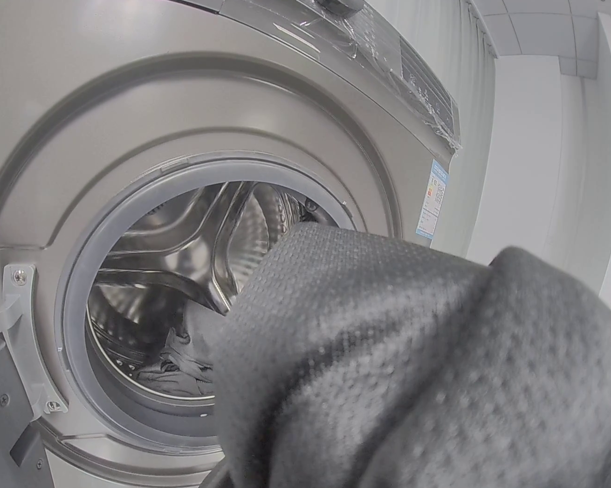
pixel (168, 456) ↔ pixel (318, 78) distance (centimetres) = 40.8
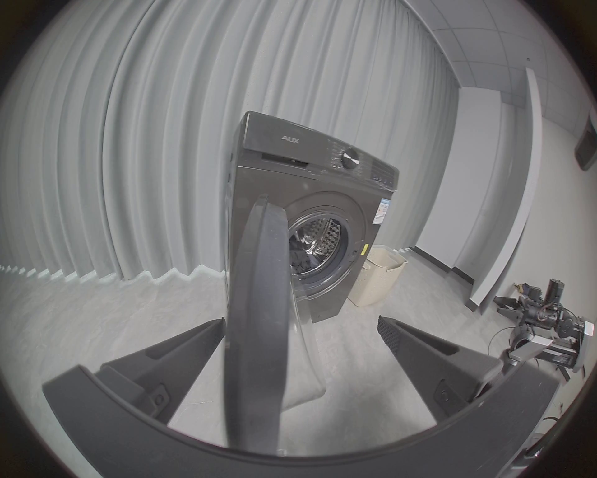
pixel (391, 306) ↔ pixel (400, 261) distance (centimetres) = 35.2
